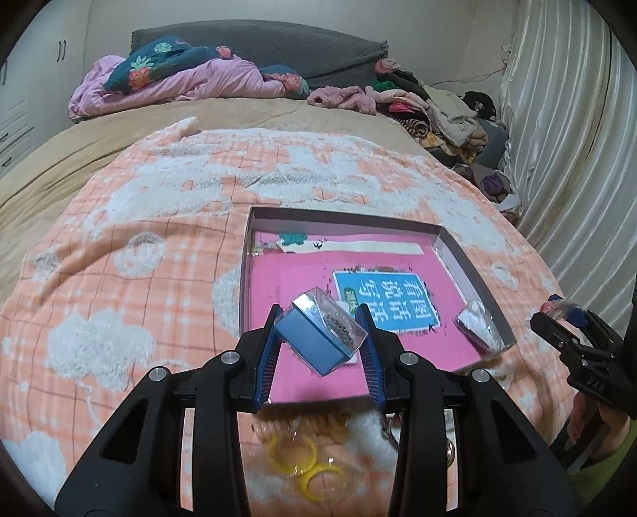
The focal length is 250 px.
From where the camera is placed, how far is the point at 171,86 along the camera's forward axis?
2.954ft

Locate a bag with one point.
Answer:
[307,466]

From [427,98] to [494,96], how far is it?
2.266ft

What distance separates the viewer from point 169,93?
926 millimetres

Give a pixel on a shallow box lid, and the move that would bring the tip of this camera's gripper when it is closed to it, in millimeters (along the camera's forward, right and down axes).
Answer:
[342, 218], offset (199, 34, -82)

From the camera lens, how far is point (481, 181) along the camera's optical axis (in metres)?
1.304

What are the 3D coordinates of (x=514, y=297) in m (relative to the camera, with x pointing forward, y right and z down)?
(0.326, 0.346, 0.078)

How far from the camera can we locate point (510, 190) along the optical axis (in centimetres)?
125.8

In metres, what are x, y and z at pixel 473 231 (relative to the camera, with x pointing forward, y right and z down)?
(0.466, 0.346, -0.048)

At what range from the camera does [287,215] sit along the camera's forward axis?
1.013 ft

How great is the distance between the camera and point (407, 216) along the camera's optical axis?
43.9 centimetres

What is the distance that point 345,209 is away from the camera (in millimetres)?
403

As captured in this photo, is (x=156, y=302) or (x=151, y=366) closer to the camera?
(x=151, y=366)

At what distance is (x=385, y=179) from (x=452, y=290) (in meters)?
0.332

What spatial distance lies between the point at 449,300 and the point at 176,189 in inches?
17.72

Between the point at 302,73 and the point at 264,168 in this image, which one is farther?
the point at 302,73

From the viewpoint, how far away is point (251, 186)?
393 millimetres

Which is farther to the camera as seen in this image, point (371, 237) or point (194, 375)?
point (371, 237)

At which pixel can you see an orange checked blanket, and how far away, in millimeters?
[120,278], 213 millimeters

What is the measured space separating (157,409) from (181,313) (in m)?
0.186
